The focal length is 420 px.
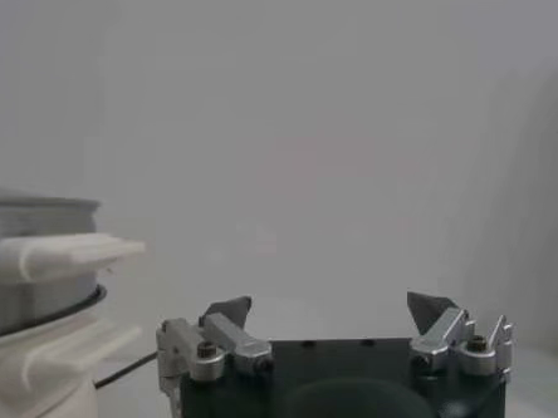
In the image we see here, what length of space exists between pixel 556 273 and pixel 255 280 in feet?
1.60

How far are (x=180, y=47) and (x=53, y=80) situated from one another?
181mm

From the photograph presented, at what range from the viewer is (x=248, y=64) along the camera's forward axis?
24.48 inches

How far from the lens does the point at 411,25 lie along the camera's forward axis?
63.2 centimetres

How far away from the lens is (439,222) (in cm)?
63.4

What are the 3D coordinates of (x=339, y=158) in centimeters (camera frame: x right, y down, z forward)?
(9.4, -7.6, 62.8)

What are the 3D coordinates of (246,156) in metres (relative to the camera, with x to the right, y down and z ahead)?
(-0.045, -0.078, 0.624)

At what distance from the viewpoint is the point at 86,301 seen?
315 millimetres

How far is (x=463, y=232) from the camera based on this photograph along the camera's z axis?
635mm

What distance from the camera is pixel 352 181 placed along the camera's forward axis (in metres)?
0.63

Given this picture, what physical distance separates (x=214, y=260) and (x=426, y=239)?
32.7 centimetres

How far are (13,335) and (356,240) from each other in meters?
0.47

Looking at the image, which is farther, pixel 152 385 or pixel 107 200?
pixel 107 200

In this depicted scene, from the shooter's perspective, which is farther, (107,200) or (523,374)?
(107,200)

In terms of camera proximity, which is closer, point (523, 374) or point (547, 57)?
point (523, 374)

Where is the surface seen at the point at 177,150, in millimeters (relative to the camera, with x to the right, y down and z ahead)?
(-144, -85, 621)

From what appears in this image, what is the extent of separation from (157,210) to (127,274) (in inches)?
4.01

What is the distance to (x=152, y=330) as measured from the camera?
62.6cm

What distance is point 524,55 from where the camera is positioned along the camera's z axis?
639 millimetres

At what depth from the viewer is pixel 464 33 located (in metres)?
0.64

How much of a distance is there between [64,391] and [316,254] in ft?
1.29
